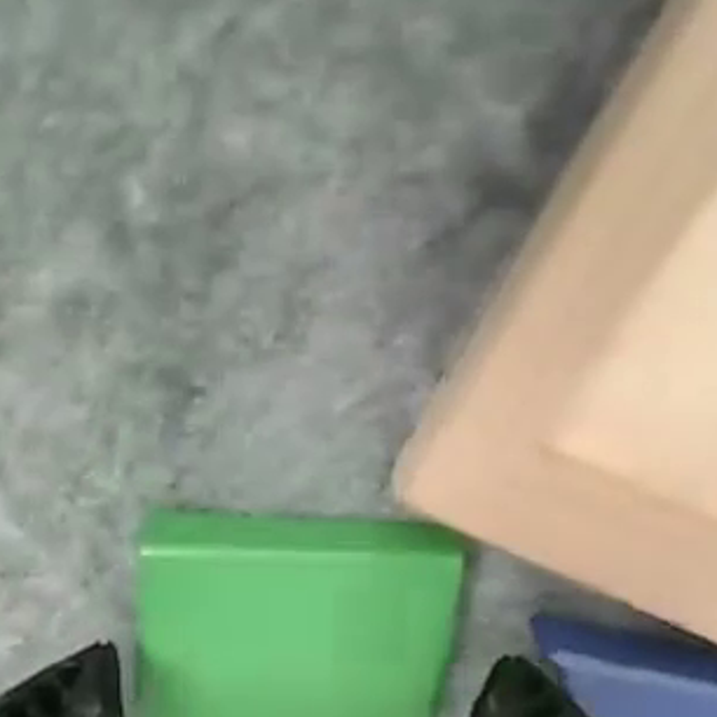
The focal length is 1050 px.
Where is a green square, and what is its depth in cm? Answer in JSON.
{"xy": [298, 657], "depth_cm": 12.5}
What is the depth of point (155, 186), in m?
0.110
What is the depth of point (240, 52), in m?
0.104
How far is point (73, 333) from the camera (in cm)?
11.8
